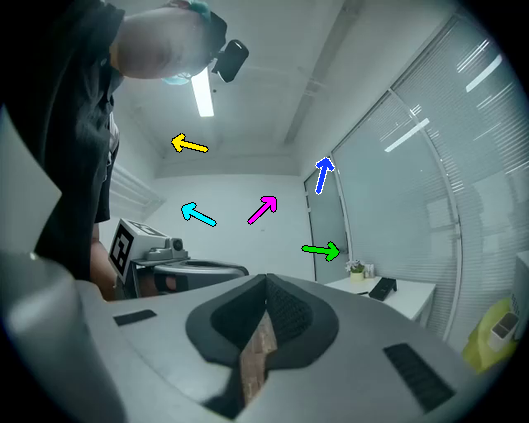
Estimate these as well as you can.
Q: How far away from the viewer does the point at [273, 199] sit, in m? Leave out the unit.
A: 2.34
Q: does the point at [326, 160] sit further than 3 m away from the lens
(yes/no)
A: no
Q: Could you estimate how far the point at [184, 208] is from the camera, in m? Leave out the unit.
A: 2.09
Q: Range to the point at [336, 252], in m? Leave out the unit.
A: 1.55
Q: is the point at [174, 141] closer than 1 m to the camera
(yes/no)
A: no
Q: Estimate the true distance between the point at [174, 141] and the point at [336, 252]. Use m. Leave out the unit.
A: 3.78
